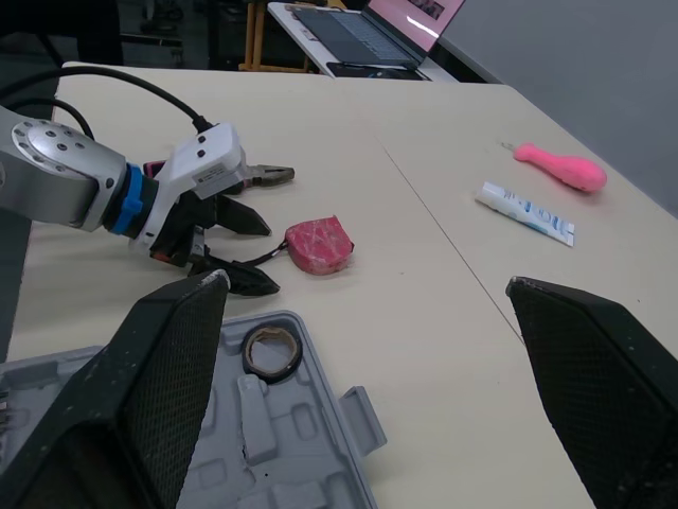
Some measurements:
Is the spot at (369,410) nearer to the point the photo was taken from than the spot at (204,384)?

No

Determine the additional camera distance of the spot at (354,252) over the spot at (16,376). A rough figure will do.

By about 153 mm.

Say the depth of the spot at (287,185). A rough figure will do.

The camera is 458 mm from the spot at (287,185).

